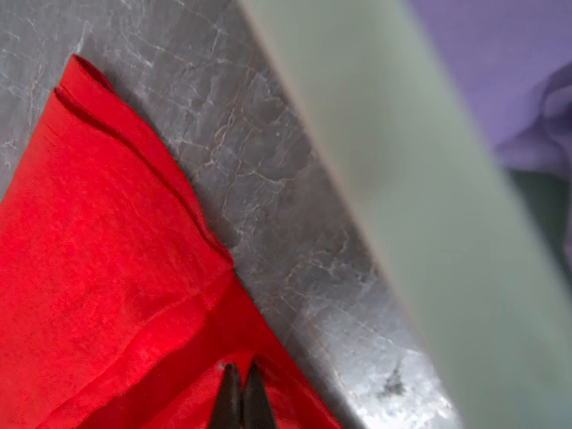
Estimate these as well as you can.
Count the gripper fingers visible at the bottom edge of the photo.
There are two dark gripper fingers visible.
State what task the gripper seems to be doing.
picking up or handling cloth
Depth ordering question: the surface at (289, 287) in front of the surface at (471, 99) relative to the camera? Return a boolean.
False
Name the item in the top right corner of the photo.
purple fabric
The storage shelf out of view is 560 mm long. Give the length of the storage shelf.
560 mm
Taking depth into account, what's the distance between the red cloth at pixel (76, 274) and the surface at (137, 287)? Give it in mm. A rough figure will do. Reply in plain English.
It's about 42 millimetres.
